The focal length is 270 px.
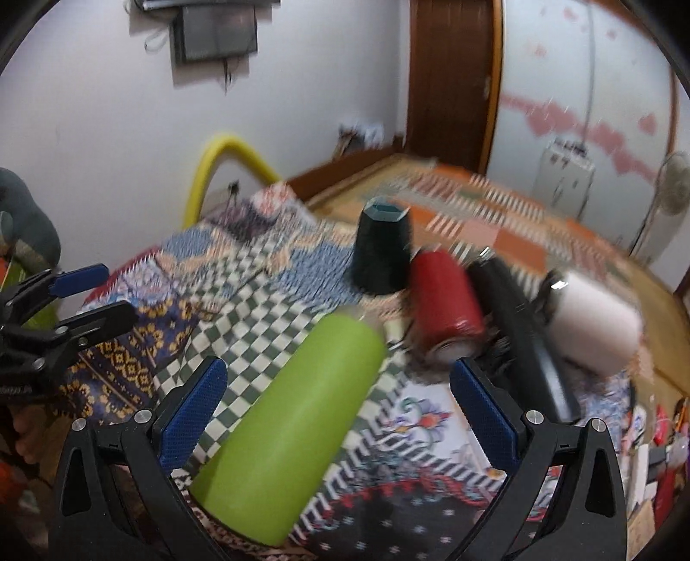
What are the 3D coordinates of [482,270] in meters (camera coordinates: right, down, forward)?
(0.144, -0.016, 0.236)

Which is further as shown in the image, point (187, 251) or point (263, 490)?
point (187, 251)

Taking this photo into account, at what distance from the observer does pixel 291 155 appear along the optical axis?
57.66 inches

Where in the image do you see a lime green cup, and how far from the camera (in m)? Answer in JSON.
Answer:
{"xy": [294, 414], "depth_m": 0.124}

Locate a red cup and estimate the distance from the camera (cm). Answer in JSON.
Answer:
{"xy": [443, 310], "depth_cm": 19.6}

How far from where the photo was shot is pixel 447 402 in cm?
19.3

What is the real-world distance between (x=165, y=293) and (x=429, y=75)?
2.78 meters

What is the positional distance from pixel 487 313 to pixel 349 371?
0.14m

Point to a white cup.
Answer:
(595,324)

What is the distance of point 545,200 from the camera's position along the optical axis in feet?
4.03

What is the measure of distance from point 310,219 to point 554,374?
2.136ft

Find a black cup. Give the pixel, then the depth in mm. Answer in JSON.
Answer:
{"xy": [517, 327], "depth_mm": 178}

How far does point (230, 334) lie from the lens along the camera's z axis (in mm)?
243

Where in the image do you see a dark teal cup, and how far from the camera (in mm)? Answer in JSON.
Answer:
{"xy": [381, 250], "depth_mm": 266}

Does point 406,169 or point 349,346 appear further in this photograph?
point 406,169

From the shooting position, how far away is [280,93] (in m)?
1.16

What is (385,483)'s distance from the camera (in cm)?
14.7

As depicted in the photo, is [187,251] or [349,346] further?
[187,251]

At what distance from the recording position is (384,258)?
26.9 cm

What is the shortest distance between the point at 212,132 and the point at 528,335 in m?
1.32

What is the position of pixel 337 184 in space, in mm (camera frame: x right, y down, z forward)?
(1, -376, 944)

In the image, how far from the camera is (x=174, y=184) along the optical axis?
96.0 cm
